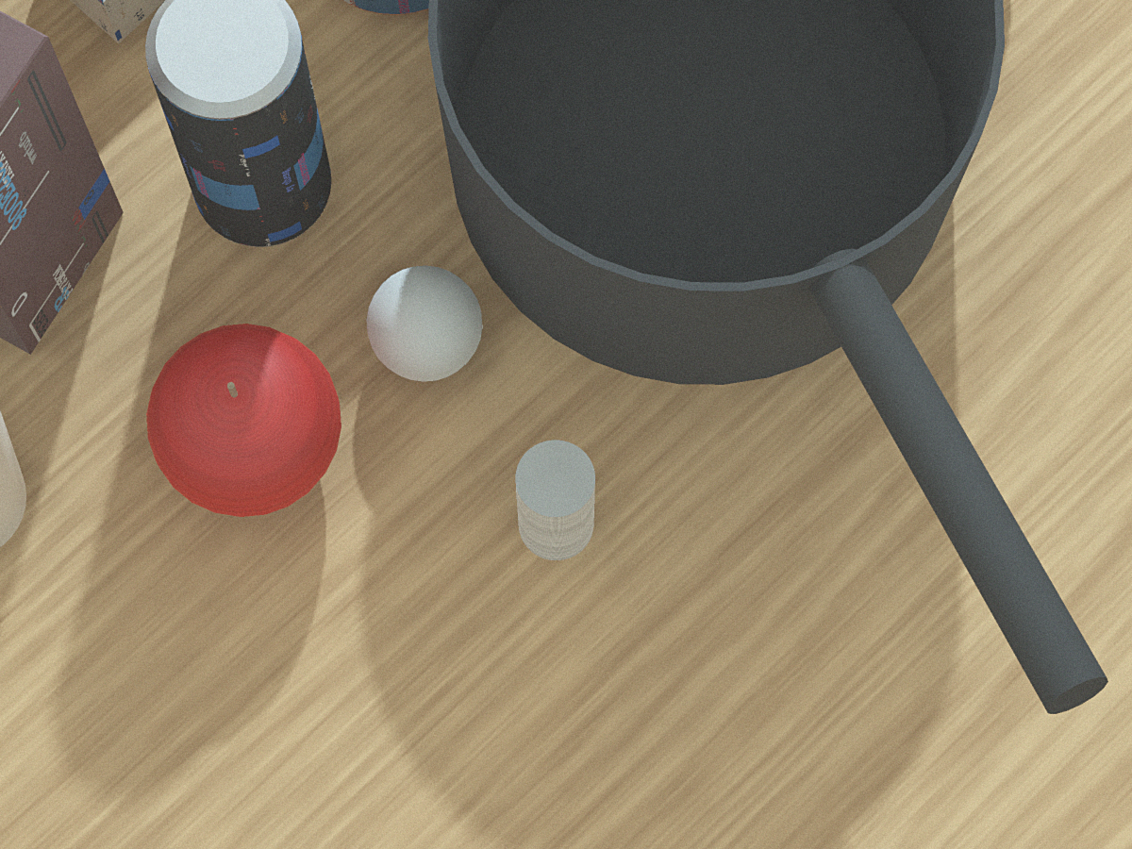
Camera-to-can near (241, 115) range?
~37.1 inches
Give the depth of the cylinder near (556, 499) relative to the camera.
~38.3 inches
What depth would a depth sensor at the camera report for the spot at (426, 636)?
~40.3 inches
